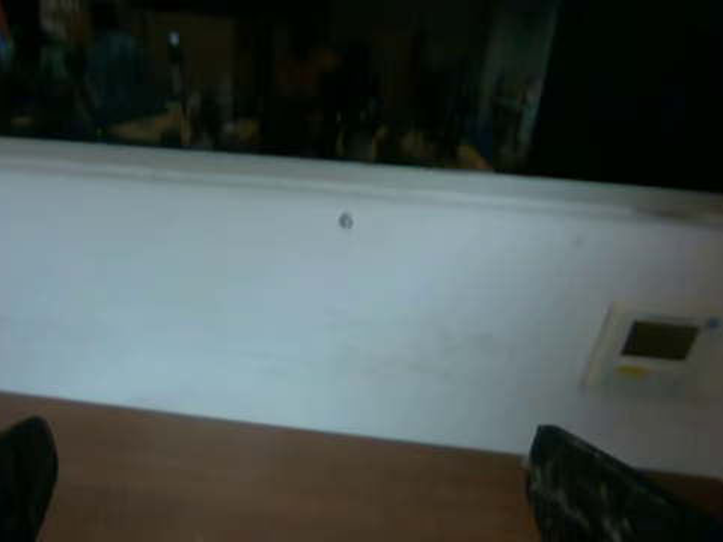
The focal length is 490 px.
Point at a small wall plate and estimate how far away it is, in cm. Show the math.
Pixel: (654, 345)
Endpoints: (596, 347), (704, 358)
Apparent span = sqrt((704 - 596)**2 + (358 - 347)**2) = 109 px
Actual span ~ 13.3 cm
Distance = focal length * actual span / apparent span = 490 * 13.3 / 109 = 59.8 cm
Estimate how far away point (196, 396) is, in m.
0.729
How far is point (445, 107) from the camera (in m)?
0.585
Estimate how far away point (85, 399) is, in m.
0.754
